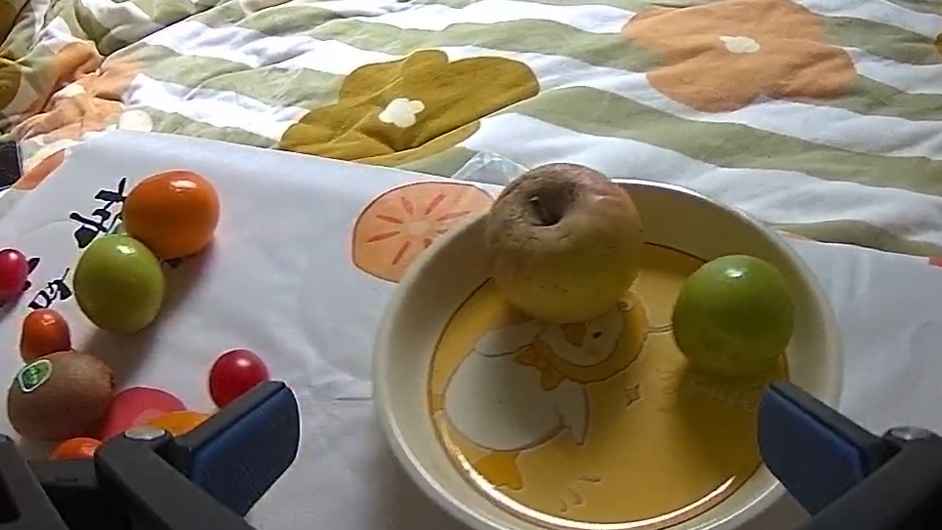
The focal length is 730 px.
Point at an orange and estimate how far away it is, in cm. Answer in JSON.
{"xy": [174, 210], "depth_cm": 39.8}
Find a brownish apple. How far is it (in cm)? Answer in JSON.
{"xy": [564, 231], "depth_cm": 31.3}
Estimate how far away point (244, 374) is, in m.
0.326
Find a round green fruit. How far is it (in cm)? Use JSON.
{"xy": [120, 284], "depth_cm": 35.8}
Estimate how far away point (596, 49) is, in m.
0.884
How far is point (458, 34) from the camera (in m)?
0.942
